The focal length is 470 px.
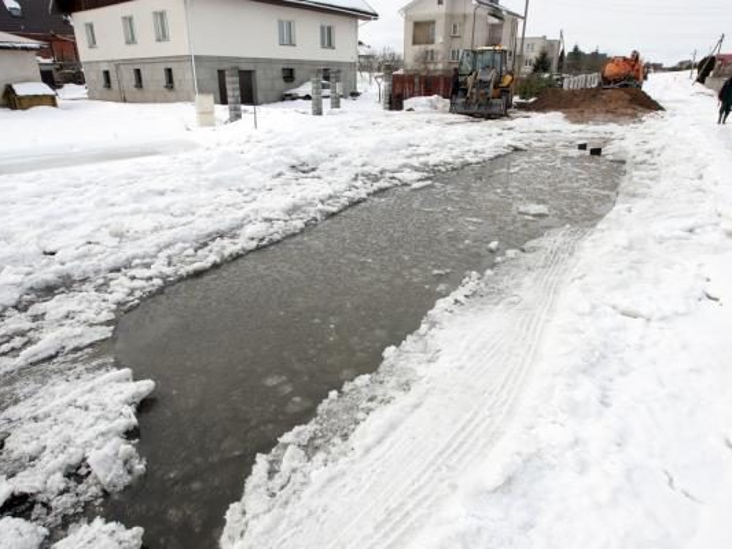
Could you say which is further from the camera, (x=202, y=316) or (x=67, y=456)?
(x=202, y=316)

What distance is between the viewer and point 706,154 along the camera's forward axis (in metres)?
10.4

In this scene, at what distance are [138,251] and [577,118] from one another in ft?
63.1

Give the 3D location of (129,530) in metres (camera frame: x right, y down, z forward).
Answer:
(-1.12, 1.22, 2.25)

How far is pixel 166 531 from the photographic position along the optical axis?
2.27 m

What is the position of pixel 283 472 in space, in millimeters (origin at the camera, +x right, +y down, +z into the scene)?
(-445, 1070, 2558)

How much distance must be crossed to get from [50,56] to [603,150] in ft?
146

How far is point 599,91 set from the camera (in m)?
23.1

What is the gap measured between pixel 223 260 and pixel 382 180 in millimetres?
4543

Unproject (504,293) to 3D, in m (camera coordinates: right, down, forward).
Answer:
(1.34, 0.18, 4.59)

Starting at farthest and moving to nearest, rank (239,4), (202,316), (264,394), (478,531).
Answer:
(239,4), (202,316), (264,394), (478,531)

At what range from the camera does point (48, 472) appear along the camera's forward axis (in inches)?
99.9

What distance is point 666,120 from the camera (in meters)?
18.1

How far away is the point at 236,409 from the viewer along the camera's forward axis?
121 inches

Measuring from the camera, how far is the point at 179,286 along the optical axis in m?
4.85

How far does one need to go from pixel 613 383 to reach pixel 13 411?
381 centimetres

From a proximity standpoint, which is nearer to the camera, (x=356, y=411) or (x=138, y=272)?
(x=356, y=411)

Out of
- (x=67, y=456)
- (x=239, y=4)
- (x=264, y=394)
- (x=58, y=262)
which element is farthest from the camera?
(x=239, y=4)

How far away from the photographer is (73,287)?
4.66 metres

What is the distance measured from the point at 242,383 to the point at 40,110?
19.8 metres

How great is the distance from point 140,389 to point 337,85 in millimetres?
19706

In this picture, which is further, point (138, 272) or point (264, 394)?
point (138, 272)

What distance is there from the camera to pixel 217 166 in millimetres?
8558
